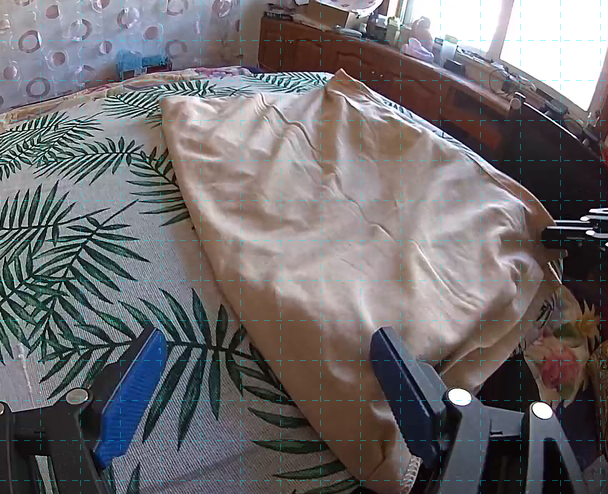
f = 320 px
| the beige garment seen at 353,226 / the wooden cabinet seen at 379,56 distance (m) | 1.541 |
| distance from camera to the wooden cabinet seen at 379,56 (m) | 1.359 |
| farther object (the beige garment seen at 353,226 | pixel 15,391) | beige garment seen at 353,226 |
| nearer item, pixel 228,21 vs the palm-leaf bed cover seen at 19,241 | palm-leaf bed cover seen at 19,241 |
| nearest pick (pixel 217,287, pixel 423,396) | pixel 423,396 |
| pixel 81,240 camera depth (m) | 0.164 |
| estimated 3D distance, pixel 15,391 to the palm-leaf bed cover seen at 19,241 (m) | 0.108 |
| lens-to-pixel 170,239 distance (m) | 0.181 |
